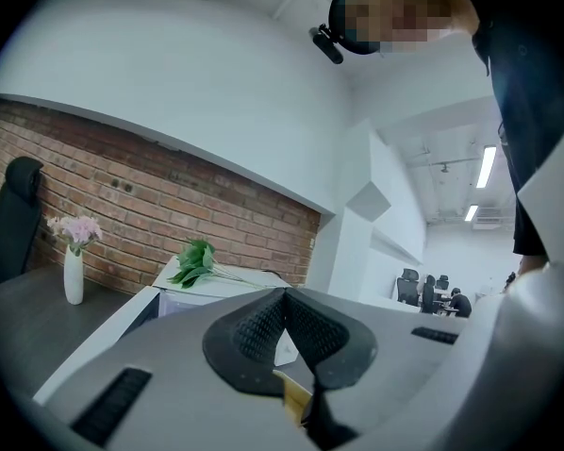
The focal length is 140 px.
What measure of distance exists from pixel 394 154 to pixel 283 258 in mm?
2356

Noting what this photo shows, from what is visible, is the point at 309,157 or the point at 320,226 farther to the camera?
the point at 320,226

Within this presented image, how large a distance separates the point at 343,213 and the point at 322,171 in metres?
0.290

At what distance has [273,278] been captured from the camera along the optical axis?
0.563 m

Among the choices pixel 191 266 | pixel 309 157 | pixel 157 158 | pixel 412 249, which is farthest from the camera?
pixel 412 249

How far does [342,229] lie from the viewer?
32.21 inches

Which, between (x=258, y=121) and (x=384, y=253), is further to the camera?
(x=384, y=253)

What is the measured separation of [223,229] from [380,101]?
1559 mm

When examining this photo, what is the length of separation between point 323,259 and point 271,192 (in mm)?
515

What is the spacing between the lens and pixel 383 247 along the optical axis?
165.7cm

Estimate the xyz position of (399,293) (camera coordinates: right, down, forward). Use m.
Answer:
(2.113, 1.263, 2.004)

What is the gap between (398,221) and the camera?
5.354 feet

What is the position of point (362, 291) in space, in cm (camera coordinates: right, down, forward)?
(93.0, 77.0, 144.4)

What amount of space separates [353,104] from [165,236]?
185.2 cm

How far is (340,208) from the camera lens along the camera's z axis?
0.846 meters

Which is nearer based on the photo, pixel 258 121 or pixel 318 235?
pixel 258 121

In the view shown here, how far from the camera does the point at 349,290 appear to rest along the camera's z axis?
873 millimetres

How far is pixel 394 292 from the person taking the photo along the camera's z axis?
211.2 cm

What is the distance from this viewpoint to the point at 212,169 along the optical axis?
60.2cm

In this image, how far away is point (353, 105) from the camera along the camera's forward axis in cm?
106.9

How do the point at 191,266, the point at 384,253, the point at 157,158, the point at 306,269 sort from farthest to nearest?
the point at 384,253 > the point at 306,269 > the point at 157,158 > the point at 191,266

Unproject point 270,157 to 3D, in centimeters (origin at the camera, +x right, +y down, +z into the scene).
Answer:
(-5.5, -31.5, 61.3)

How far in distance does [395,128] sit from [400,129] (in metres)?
0.040
